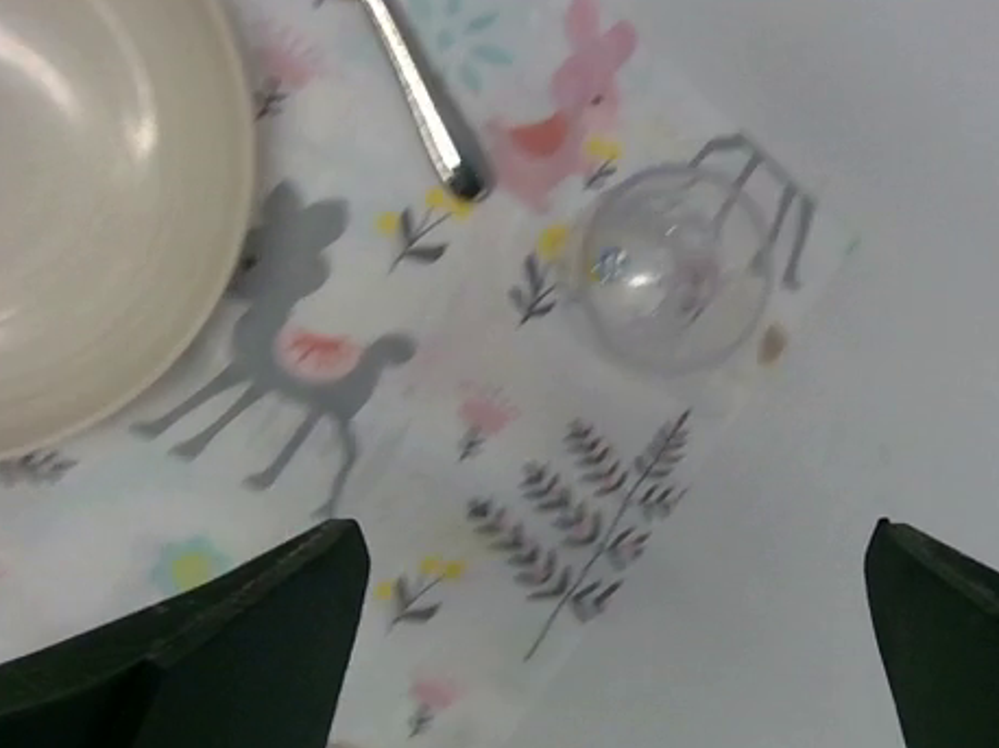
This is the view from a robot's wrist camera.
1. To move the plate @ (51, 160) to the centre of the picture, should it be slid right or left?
Right
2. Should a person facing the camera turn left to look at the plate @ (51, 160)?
No
